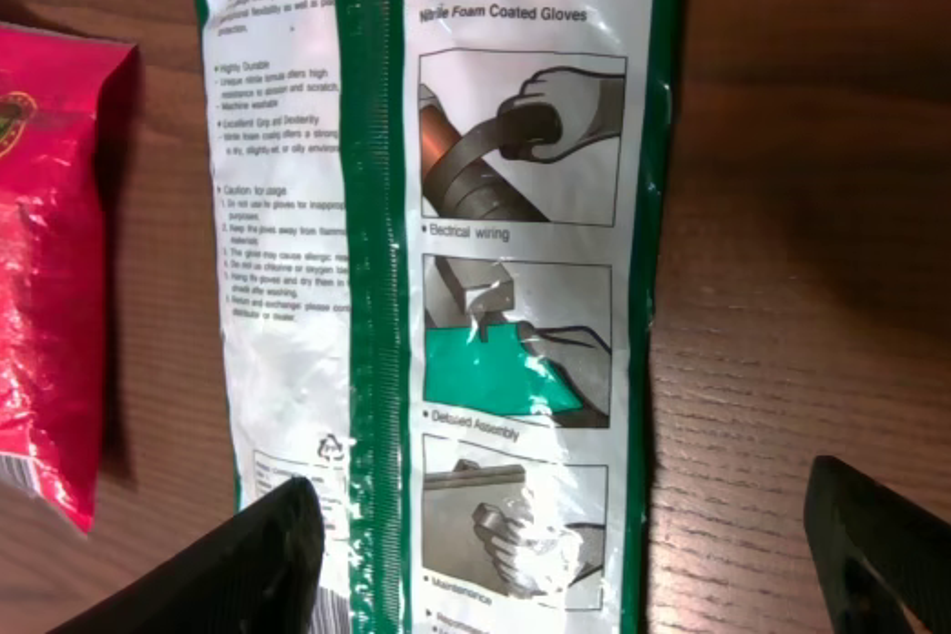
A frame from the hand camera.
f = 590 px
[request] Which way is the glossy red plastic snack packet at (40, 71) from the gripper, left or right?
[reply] Left
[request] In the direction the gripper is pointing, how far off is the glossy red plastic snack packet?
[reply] 12.0 cm
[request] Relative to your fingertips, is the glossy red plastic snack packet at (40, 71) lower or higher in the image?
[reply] Higher
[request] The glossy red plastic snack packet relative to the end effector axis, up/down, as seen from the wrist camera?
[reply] 6.1 cm up
